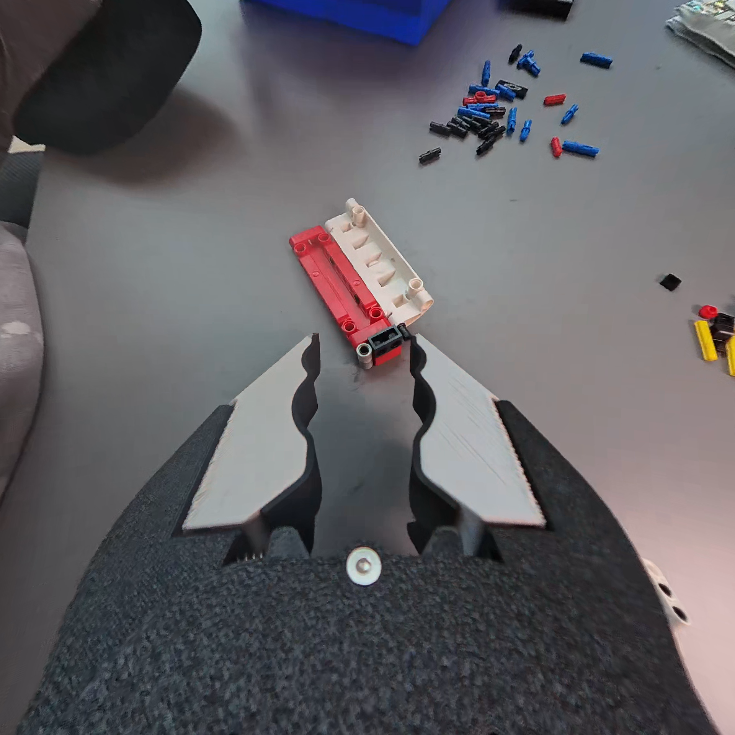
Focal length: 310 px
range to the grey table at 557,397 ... 0.162 m
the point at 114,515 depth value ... 0.146 m
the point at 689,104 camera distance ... 0.236 m
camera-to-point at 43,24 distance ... 0.201 m
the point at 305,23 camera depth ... 0.277 m
